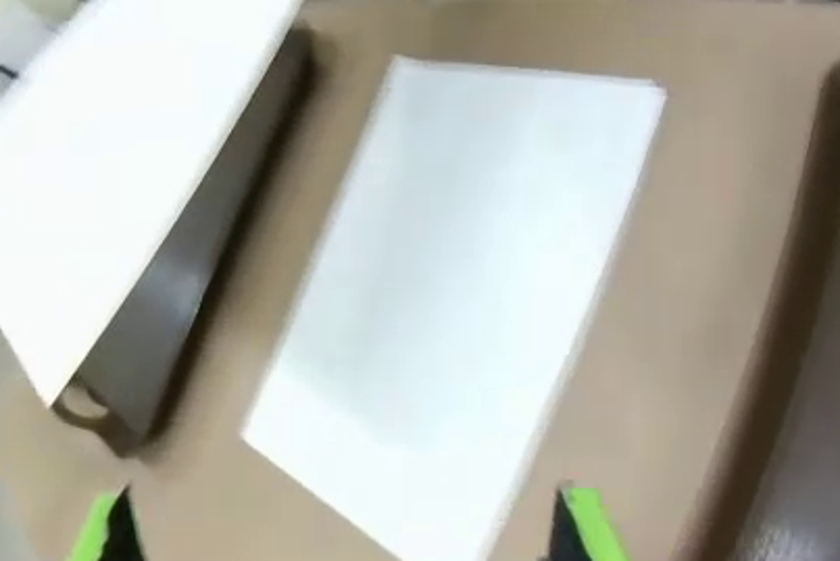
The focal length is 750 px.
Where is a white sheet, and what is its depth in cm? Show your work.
Position in the image: (430, 347)
Opposite edges: (356, 524), (540, 72)
Size in pixels = √((540 - 356)² + (524 - 72)²) = 488 px
Actual size ≈ 29.8 cm
Distance from the camera = focal length × actual size / size in pixels = 750 × 29.8 / 488 = 45.8 cm
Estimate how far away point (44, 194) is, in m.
0.343
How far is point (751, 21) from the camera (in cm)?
35.2
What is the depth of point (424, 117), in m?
0.504
